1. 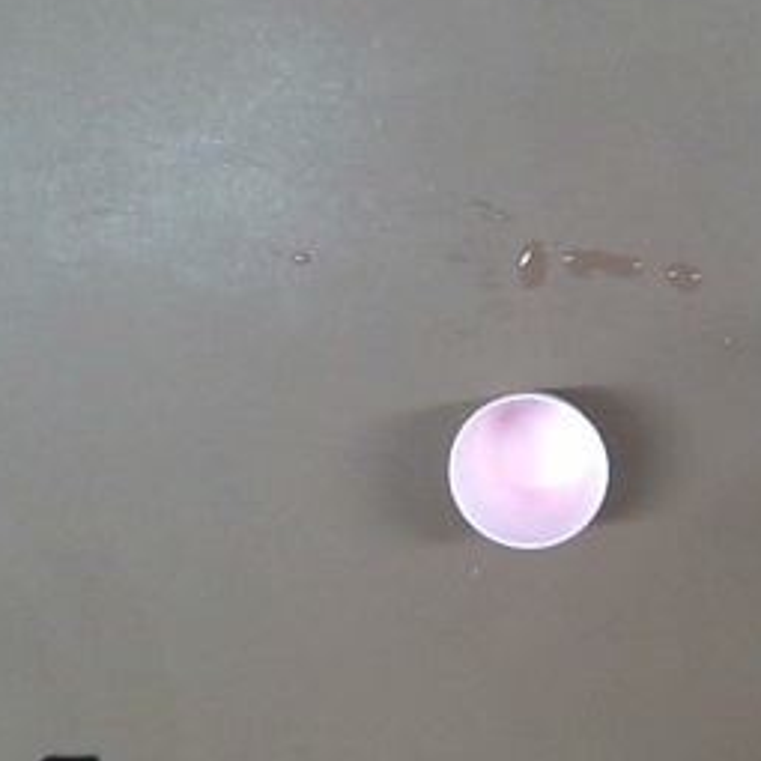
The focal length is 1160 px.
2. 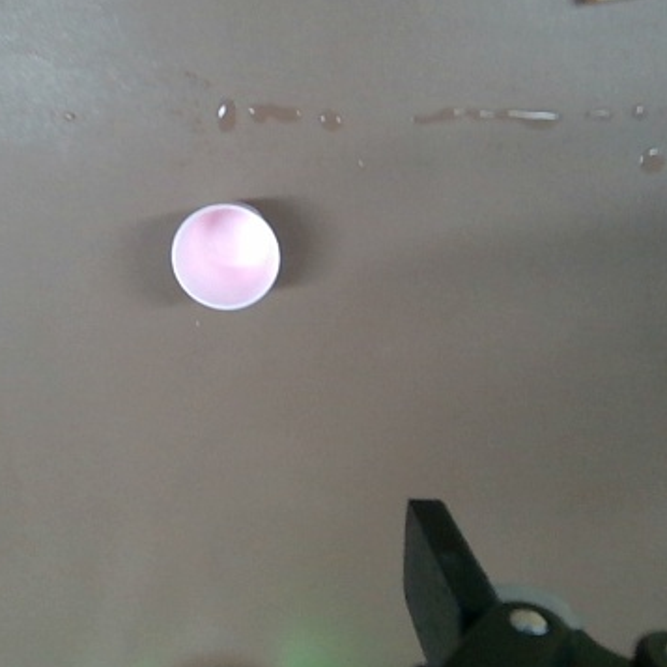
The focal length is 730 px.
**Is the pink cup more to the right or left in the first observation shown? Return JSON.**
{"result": "right"}

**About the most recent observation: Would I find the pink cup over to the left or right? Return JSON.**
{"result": "left"}

